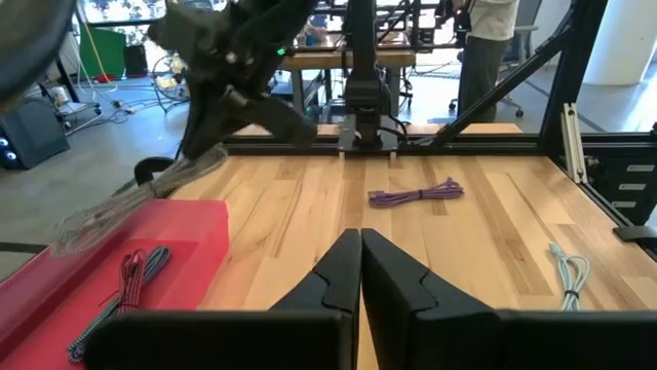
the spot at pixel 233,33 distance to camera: 28cm
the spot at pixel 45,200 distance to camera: 239cm
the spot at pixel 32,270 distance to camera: 38cm
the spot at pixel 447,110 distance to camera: 322cm
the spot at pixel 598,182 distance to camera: 66cm
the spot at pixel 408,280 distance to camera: 7cm
